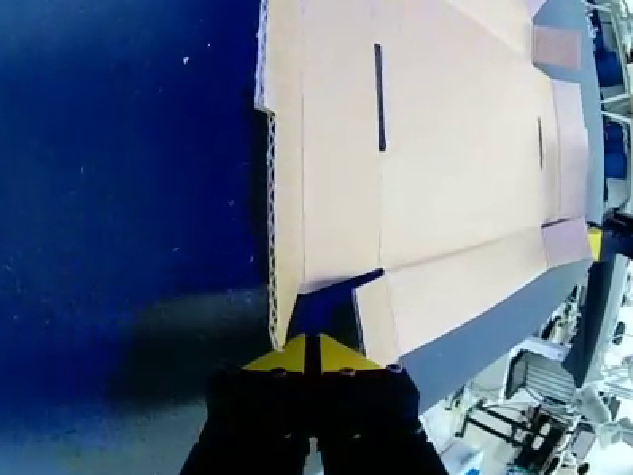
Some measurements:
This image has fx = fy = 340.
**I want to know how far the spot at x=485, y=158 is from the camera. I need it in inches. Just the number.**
6.6

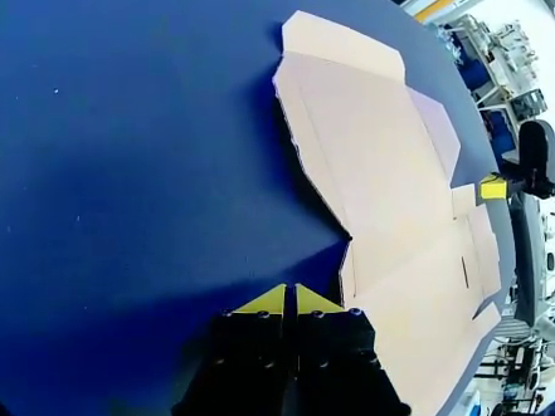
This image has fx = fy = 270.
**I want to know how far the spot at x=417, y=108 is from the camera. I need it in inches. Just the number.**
10.6

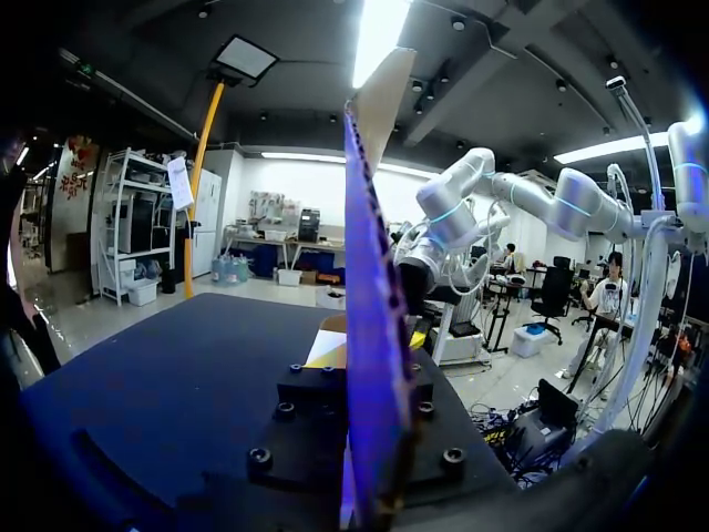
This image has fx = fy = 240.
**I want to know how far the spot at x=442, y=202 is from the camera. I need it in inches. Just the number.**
19.8

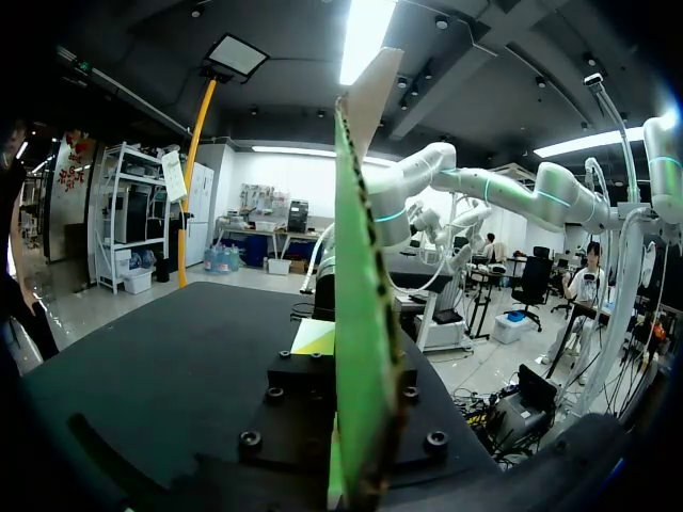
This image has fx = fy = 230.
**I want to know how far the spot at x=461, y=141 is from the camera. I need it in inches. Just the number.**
166.2

